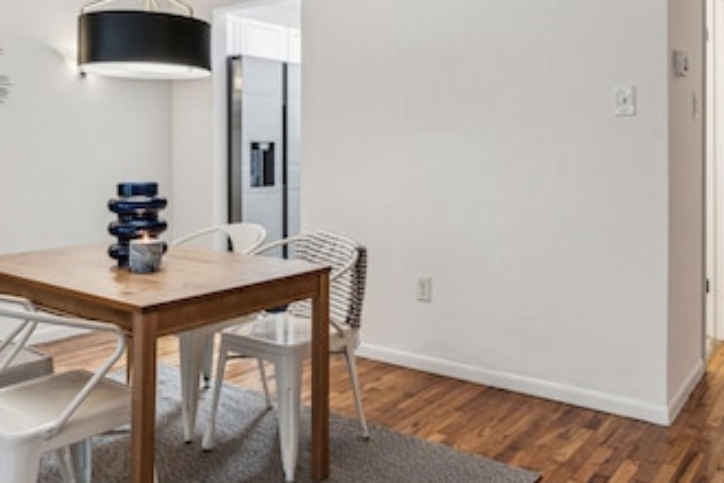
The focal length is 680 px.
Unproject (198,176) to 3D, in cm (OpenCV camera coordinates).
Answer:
(-115, -47, 486)

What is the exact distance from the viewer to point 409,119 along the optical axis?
363 cm

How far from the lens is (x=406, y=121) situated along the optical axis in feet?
11.9

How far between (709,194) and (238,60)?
3235mm

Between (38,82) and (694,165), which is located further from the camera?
(38,82)

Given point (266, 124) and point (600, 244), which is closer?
point (600, 244)

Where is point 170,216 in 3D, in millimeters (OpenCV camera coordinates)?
(-1390, -202, 5023)

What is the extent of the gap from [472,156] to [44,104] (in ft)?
8.72

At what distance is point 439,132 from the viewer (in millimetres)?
3517

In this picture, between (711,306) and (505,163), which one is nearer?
(505,163)

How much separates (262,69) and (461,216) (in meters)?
2.28

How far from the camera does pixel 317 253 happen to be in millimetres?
3118

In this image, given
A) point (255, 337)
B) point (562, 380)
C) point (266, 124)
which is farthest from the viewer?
point (266, 124)

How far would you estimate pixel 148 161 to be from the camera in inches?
189

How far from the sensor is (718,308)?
13.7 ft

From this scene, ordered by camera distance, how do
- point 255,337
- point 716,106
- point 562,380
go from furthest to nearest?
1. point 716,106
2. point 562,380
3. point 255,337

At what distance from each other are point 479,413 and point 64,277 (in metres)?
1.82

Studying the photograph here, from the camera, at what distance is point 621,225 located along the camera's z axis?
2974 millimetres

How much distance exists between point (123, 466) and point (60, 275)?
78 cm

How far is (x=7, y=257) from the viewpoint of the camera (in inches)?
110

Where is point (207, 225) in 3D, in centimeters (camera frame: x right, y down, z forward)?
(-108, -13, 484)

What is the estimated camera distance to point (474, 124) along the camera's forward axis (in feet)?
11.1

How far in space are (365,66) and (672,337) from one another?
210 centimetres
